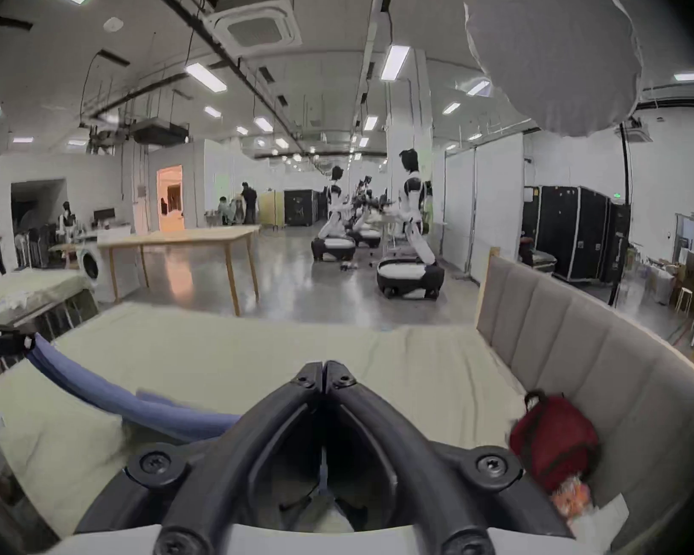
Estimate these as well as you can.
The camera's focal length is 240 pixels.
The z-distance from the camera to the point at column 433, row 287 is 2.39m.
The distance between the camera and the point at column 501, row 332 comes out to 0.80m.
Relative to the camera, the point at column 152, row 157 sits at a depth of 5.37m.
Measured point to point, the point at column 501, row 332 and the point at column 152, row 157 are 9.10m apart.
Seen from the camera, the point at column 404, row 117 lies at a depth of 4.92m.
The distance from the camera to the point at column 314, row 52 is 4.33m.
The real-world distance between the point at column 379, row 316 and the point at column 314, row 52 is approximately 6.53m.
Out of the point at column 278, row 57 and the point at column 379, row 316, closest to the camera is the point at column 379, row 316.
